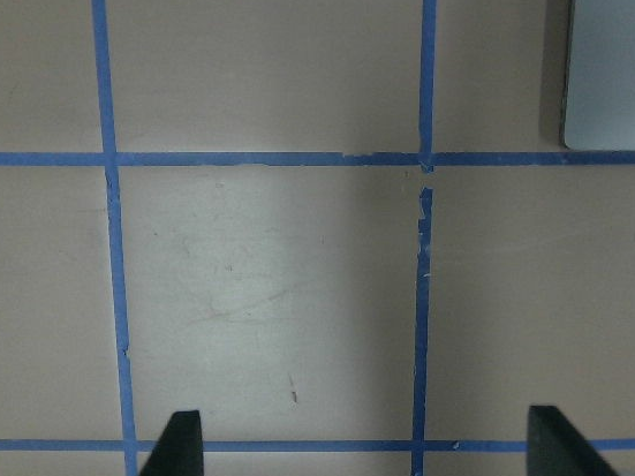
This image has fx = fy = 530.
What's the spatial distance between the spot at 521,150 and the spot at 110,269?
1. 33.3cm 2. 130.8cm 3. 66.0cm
1
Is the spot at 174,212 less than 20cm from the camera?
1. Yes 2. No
2
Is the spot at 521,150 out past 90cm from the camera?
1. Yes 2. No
2
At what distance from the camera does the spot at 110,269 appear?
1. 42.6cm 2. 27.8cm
1
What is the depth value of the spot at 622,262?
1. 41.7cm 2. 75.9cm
1
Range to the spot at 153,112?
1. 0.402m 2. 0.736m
1
